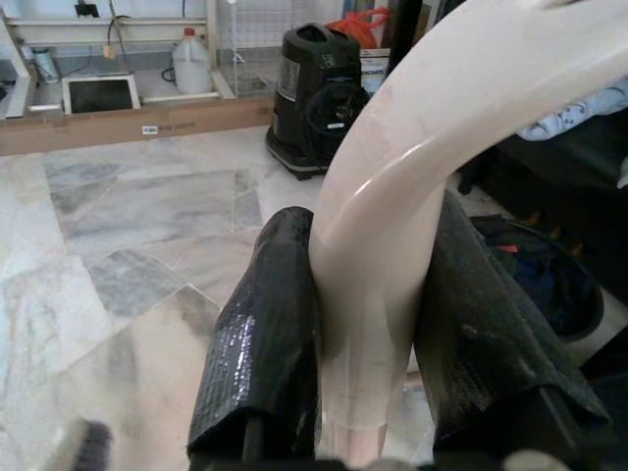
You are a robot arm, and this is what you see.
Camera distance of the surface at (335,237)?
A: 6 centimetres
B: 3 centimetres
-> A
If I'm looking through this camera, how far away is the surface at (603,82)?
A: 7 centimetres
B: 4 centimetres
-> A
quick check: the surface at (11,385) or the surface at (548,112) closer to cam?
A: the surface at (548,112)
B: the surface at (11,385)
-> A
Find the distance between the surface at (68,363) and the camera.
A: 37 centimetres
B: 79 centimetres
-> B
